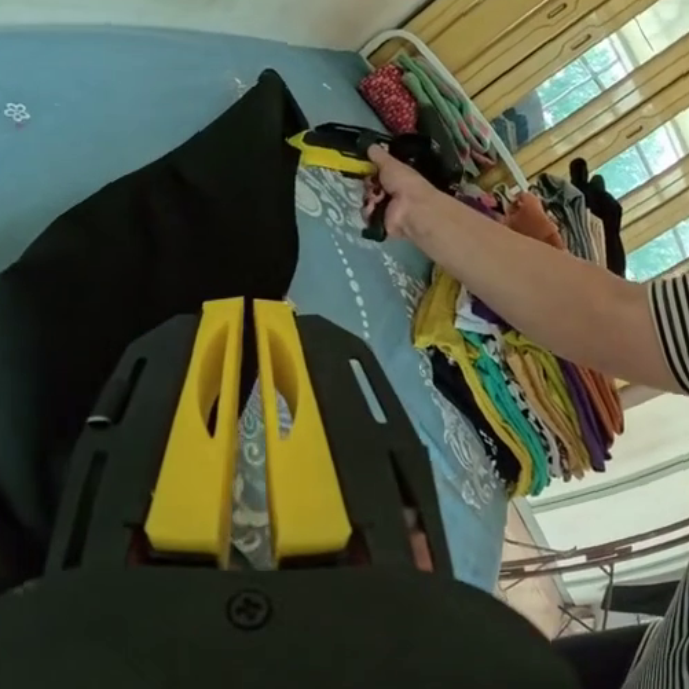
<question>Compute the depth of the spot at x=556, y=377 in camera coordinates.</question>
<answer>55.2 cm.</answer>
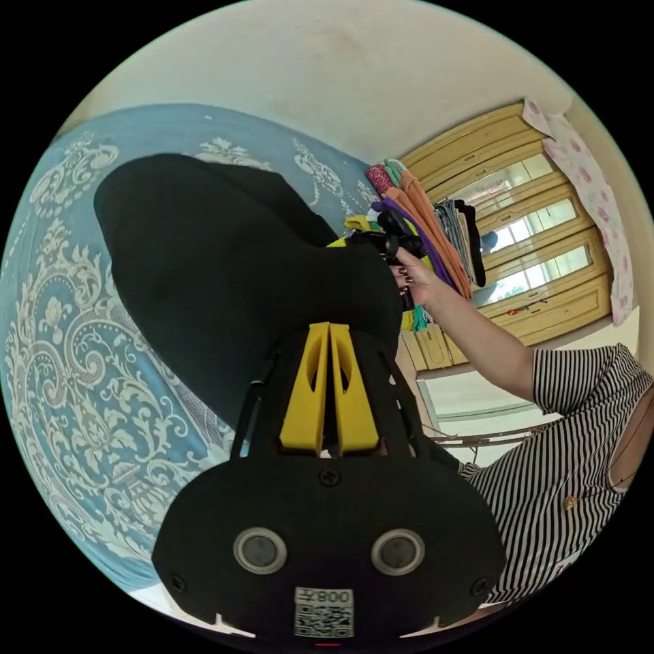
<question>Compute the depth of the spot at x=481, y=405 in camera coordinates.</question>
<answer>159.5 cm.</answer>
